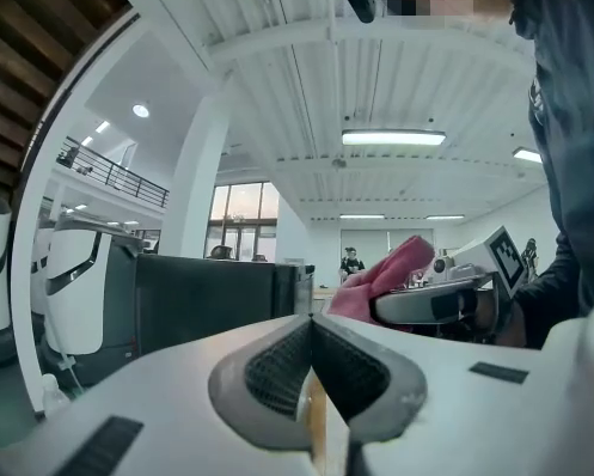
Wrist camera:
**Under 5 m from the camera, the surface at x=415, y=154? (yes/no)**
yes

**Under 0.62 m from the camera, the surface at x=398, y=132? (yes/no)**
no

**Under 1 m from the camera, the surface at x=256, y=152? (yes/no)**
no

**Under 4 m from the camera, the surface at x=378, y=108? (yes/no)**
yes

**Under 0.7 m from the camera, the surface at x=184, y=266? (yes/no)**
yes

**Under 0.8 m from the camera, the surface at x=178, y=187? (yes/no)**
no

